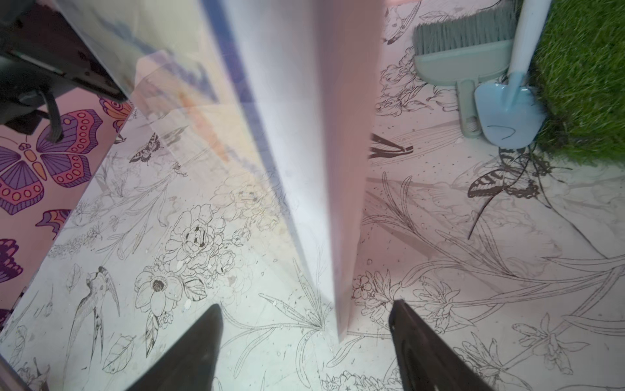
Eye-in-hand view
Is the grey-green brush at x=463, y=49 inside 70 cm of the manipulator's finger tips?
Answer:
yes
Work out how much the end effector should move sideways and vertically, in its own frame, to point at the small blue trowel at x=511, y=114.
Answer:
right by 8.9 in, then up by 2.0 in
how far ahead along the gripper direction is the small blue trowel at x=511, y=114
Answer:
about 7.6 in
